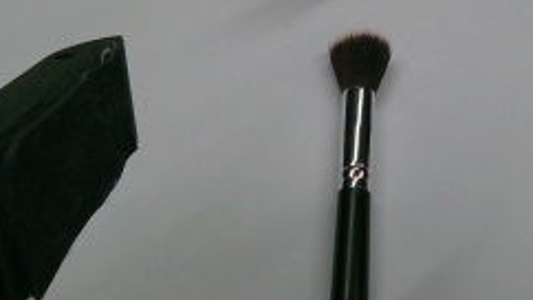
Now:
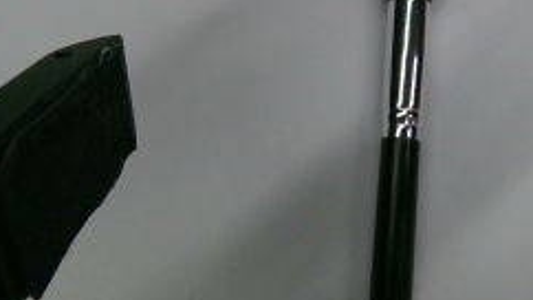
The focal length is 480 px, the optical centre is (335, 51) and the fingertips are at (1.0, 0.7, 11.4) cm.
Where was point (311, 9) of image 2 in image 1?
[281, 104]
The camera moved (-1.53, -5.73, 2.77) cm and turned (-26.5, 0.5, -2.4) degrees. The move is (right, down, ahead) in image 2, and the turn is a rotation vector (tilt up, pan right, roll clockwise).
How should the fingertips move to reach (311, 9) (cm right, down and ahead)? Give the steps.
Match in image 1: (281, 104)
Lens distortion: small
With the camera's turn undone = (281, 104) rotated by (26.5, -0.5, 2.4) degrees = (276, -128)
Shift in y = -128 - 9 = -137 px
Pixels from centre = -128 - 51 = -179 px
Depth = (focal length * move down - pixels from centre * move ahead) / shift = (480 * (-5.73) - (-179) * 2.77) / (-137) = (-2750.4 - (-495.83)) / (-137) = -2254.57 / (-137) = 16.5 cm
Right of the camera = (x - centre x) * depth / focal length = (311 - 335) * 16.5 / 480 = -0.8 cm
Down from the camera = (y - centre y) * depth / focal length = (9 - 51) * 16.5 / 480 = -1.4 cm
Offset = (right, down, depth) - fingertips = (-0.8, -1.4, 16.5) - (1.0, 0.7, 11.4) = (-1.8, -2.1, 5.1) cm
Would closing now pinch that exact spot? no
